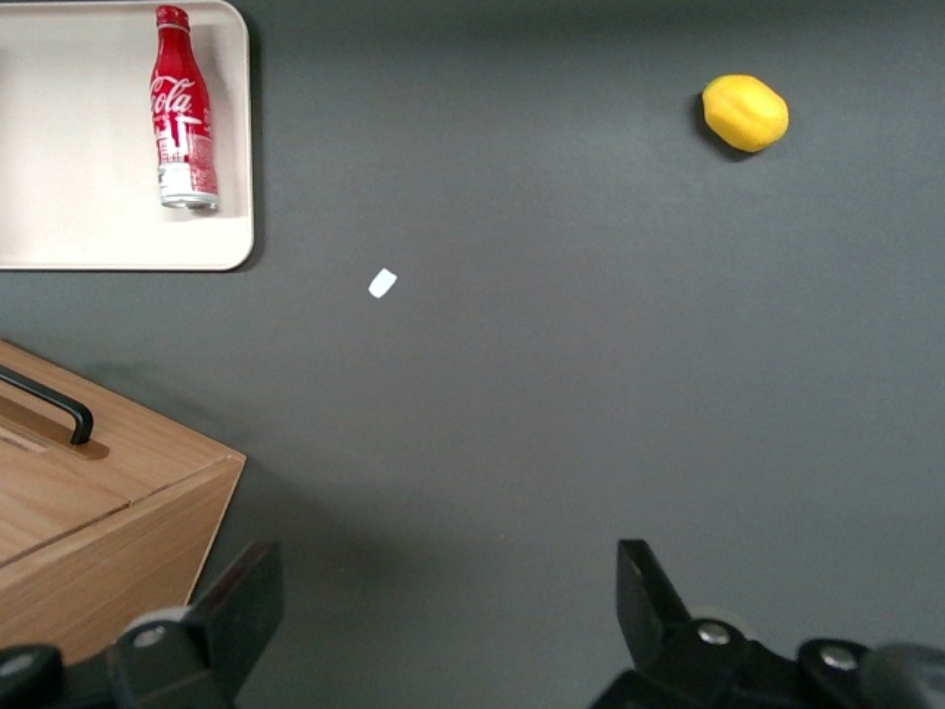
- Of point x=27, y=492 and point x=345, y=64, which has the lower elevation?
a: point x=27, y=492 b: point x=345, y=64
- b: point x=345, y=64
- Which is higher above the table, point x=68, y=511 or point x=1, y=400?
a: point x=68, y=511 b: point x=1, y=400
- a: point x=68, y=511
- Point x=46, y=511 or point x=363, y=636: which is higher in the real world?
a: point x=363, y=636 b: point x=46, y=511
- b: point x=46, y=511
